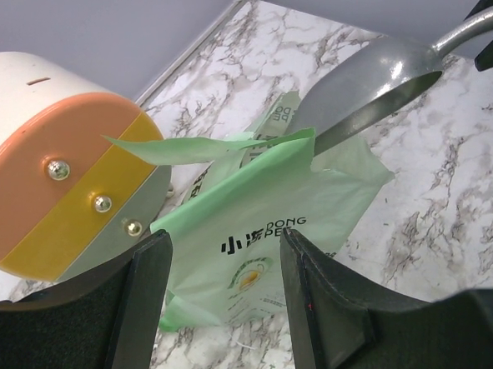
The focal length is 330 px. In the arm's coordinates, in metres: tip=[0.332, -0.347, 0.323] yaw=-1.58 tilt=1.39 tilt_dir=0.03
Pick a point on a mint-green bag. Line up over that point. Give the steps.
Mint-green bag: pixel (233, 216)
Where the gripper would land: (279, 326)
Offset right in the picture ~ -0.004 m
Offset up in the picture ~ 0.030 m
Picture right, in the arm's axes = (cos(yaw), sin(yaw)) = (cos(-1.58), sin(-1.58)) = (-0.009, -1.000)
Picture up, in the arm's axes = (-sin(yaw), cos(yaw)) = (1.000, -0.009)
Move = offset right * picture right + offset up * picture up = -0.004 * (-0.009, -1.000) + 0.030 * (1.000, -0.009) = (0.030, 0.004) m
New position = tip + move = (0.332, -0.347) + (0.030, 0.004) = (0.362, -0.343) m
Length of the move = sqrt(0.030**2 + 0.004**2) = 0.030 m
Lined up to begin with (within 0.02 m)? 0.030 >= 0.02, so no
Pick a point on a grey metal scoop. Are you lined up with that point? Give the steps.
Grey metal scoop: pixel (384, 75)
Where the gripper would land: (279, 326)
Offset right in the picture ~ 0.094 m
Offset up in the picture ~ 0.102 m
Picture right, in the arm's axes = (cos(yaw), sin(yaw)) = (cos(-1.58), sin(-1.58)) = (-0.009, -1.000)
Picture up, in the arm's axes = (-sin(yaw), cos(yaw)) = (1.000, -0.009)
Move = offset right * picture right + offset up * picture up = 0.094 * (-0.009, -1.000) + 0.102 * (1.000, -0.009) = (0.101, -0.095) m
New position = tip + move = (0.332, -0.347) + (0.101, -0.095) = (0.433, -0.442) m
Length of the move = sqrt(0.101**2 + (-0.095)**2) = 0.139 m
Lined up (within 0.02 m)? 0.139 >= 0.02, so no
